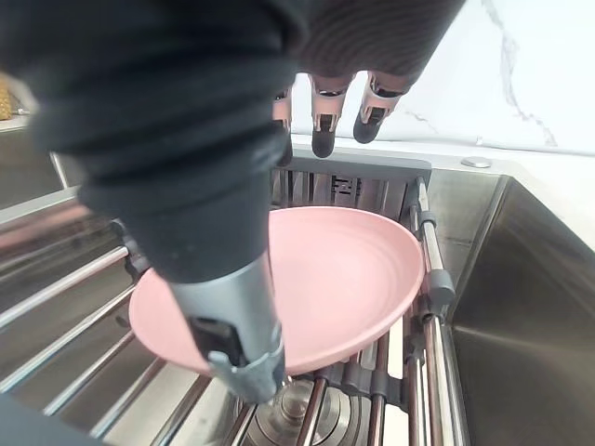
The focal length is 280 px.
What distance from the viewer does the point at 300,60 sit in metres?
0.070

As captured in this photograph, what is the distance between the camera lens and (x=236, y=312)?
6.9 cm

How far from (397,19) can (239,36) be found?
4.1 cm

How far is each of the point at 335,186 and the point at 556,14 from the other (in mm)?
336

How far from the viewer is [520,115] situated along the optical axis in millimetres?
378

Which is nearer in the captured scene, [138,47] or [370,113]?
[138,47]

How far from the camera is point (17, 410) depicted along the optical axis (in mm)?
74

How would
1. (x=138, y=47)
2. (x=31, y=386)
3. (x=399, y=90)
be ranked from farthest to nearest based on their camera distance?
(x=31, y=386)
(x=399, y=90)
(x=138, y=47)

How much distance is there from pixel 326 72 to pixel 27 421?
0.127m

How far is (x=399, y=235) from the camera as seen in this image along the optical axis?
21.7 centimetres

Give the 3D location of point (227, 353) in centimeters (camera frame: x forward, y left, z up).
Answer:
(7.4, 1.6, -3.2)

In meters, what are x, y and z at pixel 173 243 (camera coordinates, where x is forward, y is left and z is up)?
(0.055, 0.023, -0.002)

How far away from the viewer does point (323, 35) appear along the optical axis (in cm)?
6.6

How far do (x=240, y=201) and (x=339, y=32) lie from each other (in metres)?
0.047

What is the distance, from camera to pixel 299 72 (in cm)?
8.4

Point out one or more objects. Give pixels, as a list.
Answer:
- plate (315, 268)

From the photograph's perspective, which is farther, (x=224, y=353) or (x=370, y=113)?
(x=370, y=113)

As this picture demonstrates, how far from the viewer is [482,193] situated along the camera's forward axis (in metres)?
0.327
